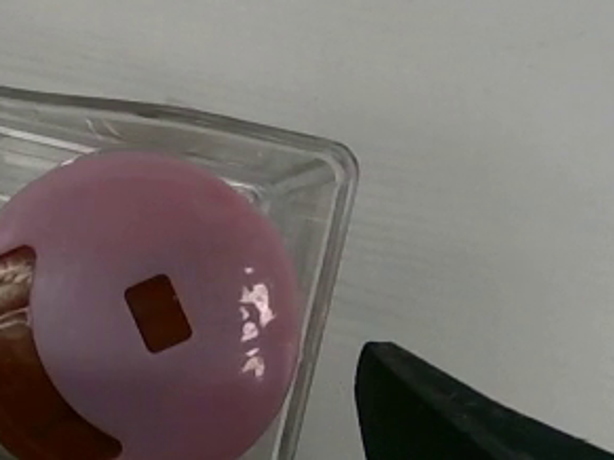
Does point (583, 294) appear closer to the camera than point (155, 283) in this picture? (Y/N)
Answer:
N.
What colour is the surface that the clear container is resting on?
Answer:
Pale grey or off-white
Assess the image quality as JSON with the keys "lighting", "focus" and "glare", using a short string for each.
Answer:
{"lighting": "somewhat dim", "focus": "slightly soft", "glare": "small bright reflections on the shiny rounded object"}
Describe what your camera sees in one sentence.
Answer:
A glossy, rounded pink object with brownish-red patches sits in a clear plastic container on a pale surface, with a dark gripper finger at the lower right.
